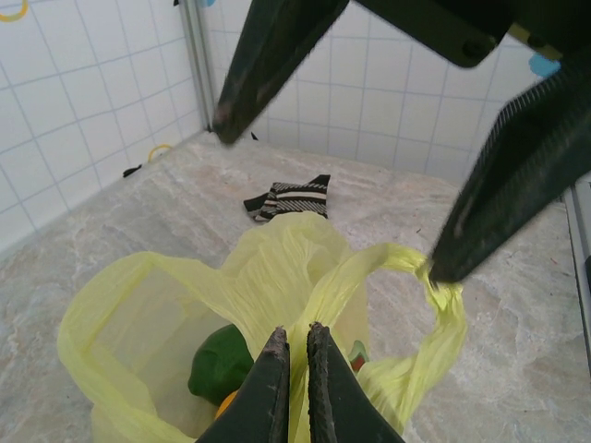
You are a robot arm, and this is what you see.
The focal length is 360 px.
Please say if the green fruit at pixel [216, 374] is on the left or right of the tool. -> left
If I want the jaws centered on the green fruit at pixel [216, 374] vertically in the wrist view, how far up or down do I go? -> down by 7.0 in
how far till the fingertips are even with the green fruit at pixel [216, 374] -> 5.5 in
